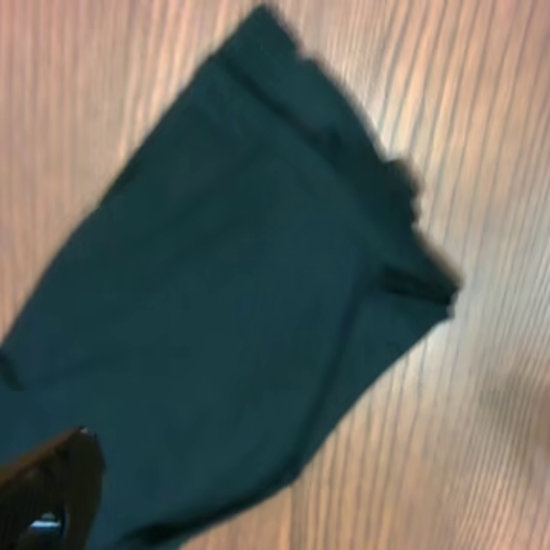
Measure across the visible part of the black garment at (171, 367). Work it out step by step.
Real size: about 22.8 cm
Edges: (49, 265), (297, 473)
Apparent size = sqrt((297 - 49)^2 + (473 - 265)^2) = 324 px
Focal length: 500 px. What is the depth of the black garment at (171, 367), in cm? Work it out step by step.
Depth = focal length * real size / apparent size = 500 * 22.8 / 324 = 35.2 cm
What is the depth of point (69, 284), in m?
0.347
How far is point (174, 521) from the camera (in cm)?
37.6
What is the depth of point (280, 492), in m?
0.365
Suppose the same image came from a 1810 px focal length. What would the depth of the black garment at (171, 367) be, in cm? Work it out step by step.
Depth = focal length * real size / apparent size = 1810 * 22.8 / 324 = 127.4 cm
